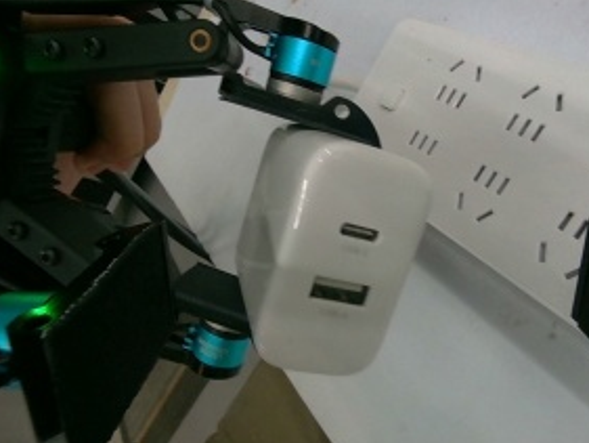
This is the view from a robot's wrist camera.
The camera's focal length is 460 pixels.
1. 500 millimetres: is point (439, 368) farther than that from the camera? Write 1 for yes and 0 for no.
0
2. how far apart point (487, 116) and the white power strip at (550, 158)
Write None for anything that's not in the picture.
approx. 36 millimetres
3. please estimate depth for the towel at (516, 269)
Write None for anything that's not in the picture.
None
